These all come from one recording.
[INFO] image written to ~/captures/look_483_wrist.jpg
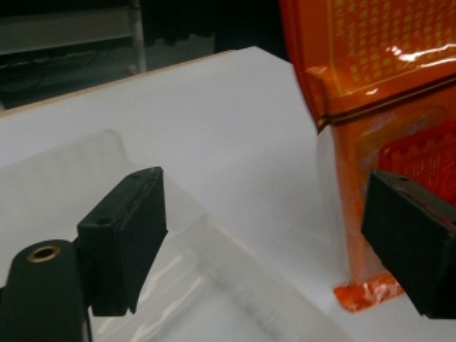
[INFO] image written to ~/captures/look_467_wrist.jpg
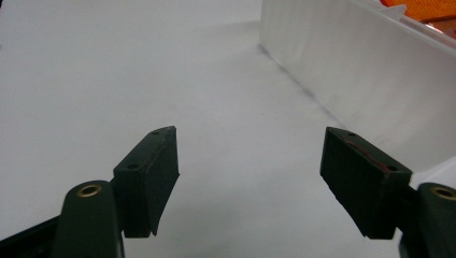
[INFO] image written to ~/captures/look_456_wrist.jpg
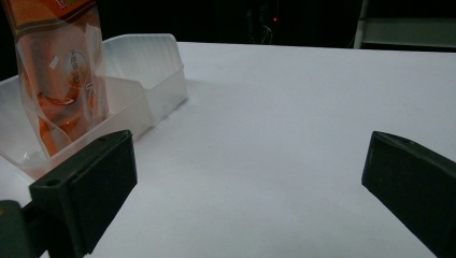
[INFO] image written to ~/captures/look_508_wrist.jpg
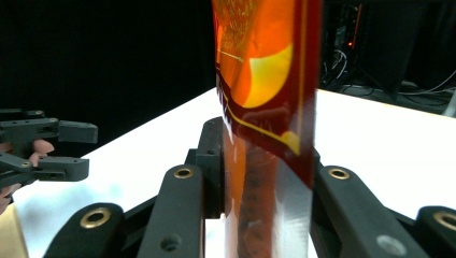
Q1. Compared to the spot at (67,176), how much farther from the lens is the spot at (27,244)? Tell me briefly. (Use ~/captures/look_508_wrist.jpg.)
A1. Estimated 1.7in.

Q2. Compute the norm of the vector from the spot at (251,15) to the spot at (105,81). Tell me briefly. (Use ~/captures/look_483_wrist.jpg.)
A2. Just about 37.1in.

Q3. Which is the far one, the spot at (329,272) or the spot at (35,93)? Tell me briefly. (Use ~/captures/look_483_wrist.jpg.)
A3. My answer is the spot at (35,93).

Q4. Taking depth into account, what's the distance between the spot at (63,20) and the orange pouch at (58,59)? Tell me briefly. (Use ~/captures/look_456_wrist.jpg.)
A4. ~1.3in

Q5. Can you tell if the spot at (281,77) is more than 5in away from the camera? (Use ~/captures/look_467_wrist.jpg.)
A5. Yes

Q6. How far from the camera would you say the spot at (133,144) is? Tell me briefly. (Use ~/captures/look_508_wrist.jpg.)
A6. Looks like 15.9in.

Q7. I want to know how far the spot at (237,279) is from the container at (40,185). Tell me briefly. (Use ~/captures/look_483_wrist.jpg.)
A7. Roughly 6.5in in a straight line.

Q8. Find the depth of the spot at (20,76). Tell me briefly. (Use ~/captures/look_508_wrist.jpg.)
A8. About 30.5in from the camera.

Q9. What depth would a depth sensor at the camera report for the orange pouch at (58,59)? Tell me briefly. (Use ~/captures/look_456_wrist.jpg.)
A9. That's 7.8in.

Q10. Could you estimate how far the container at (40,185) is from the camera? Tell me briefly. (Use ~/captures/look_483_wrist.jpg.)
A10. Roughly 8.7in.

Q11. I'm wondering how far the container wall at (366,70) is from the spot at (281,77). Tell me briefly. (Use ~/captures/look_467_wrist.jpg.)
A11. Somewhere around 3.6in.

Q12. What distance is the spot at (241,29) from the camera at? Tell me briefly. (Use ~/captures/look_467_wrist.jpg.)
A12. Maybe 12.3in.

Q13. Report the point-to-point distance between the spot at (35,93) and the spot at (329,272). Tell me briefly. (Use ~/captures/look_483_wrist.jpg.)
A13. Looks like 70.8in.

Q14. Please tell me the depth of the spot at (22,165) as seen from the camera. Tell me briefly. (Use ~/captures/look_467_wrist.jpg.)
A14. It's roughly 6.2in from the lens.

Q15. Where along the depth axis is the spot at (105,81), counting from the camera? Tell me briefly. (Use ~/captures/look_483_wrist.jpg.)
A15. Approximately 68.9in.

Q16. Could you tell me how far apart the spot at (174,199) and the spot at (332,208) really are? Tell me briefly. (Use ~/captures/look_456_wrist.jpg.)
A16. My estimate is 5.3in.

